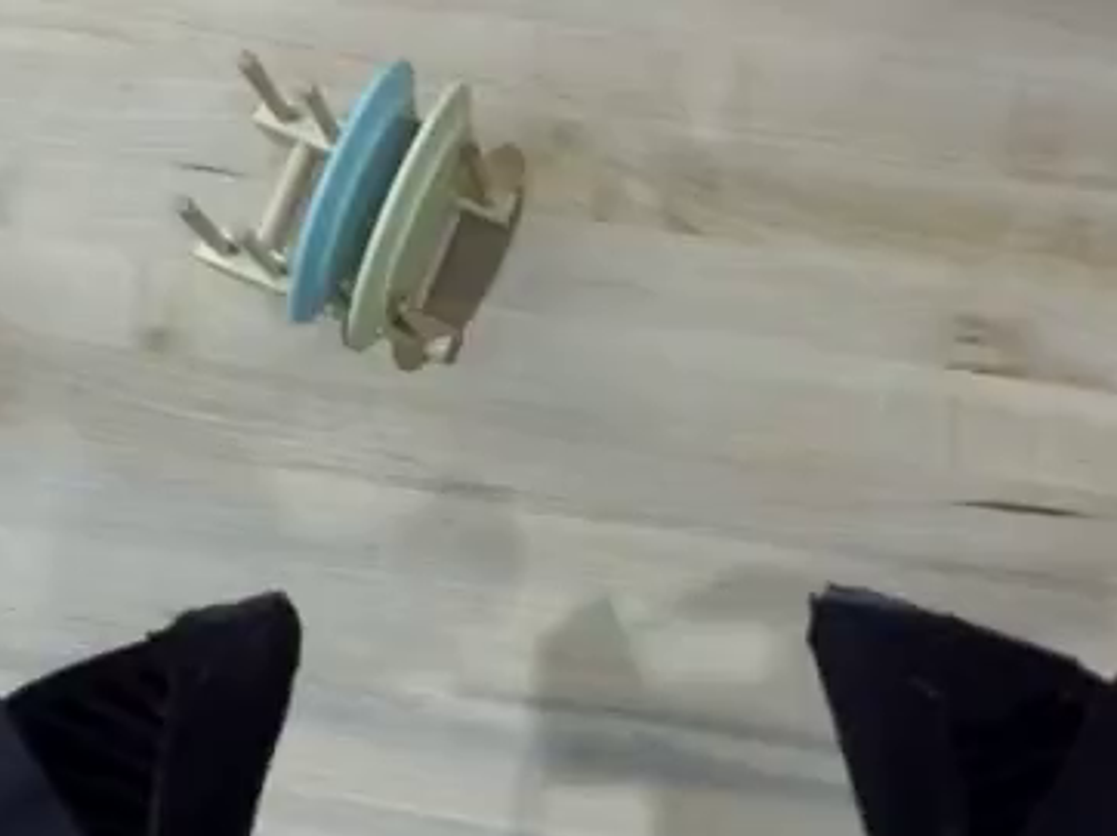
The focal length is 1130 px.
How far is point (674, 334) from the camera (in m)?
0.518
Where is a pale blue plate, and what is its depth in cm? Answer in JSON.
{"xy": [381, 128], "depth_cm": 42.2}
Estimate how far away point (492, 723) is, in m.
0.512
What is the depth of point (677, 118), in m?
0.525
